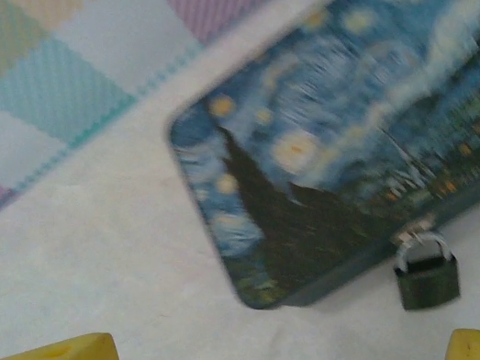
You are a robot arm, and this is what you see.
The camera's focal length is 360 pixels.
Prompt: If the image were cropped to keep only x < width / 2, would the part of the blurry dark-blue painted box at (352, 130) be cut out?
Response: yes

Prompt: Taking x to grow rightward, would the offset dx = x_centre - x_object for the padlock be negative or positive?
Response: negative

Prompt: Swinging the camera left or right would put the padlock closer to the centre of view. Which is it?
Response: right

